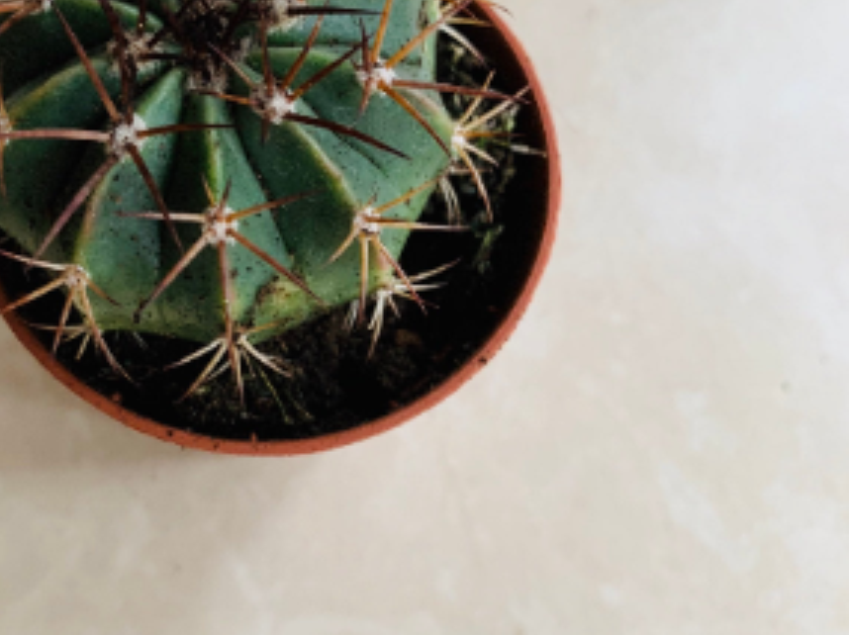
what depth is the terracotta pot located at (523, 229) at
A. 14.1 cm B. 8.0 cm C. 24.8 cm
C
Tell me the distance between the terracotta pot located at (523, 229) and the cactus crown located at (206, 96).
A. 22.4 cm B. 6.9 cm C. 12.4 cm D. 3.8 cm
B
